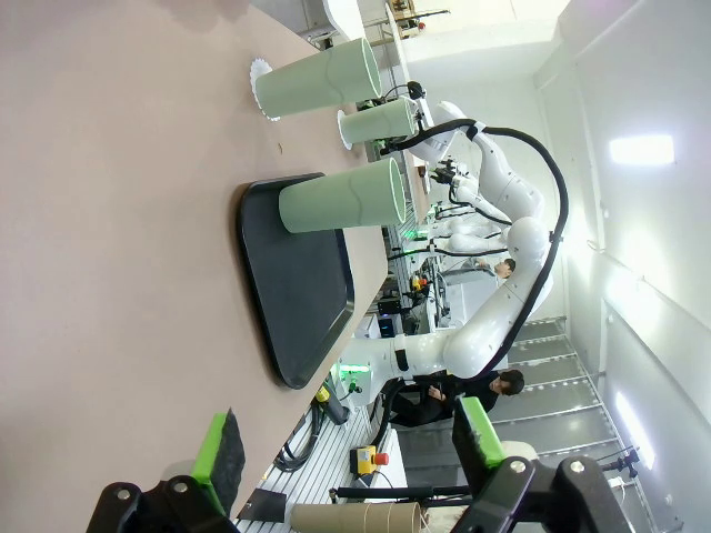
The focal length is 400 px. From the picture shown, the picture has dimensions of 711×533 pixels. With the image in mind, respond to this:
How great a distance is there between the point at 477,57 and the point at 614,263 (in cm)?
251.0

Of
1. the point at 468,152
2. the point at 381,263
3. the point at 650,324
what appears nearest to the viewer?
the point at 381,263

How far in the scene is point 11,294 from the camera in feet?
0.57

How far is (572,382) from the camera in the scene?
4156mm

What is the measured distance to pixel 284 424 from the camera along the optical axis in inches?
18.23

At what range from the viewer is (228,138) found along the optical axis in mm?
429

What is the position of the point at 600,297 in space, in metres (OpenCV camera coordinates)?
(2.697, 0.289, 3.827)

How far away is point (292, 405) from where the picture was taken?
0.49 m

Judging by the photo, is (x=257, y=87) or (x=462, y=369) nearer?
(x=257, y=87)

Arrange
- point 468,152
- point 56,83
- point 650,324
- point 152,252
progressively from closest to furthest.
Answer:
point 56,83, point 152,252, point 650,324, point 468,152

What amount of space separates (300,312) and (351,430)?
26.29 inches

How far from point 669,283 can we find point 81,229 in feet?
10.78

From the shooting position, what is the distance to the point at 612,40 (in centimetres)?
230.8

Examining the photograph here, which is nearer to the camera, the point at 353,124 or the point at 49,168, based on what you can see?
the point at 49,168

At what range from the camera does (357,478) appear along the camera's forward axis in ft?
3.47

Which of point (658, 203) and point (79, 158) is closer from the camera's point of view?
point (79, 158)

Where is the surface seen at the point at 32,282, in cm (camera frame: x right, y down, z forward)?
(-19.5, 0.7, 18.9)

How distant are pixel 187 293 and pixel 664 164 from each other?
9.909ft

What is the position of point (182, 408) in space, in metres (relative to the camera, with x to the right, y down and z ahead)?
(-0.144, 0.116, 0.306)

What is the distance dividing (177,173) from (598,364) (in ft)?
15.63

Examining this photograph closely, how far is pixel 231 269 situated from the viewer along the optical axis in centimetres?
41.0

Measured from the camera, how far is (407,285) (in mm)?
2457

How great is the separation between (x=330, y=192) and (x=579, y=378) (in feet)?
15.60
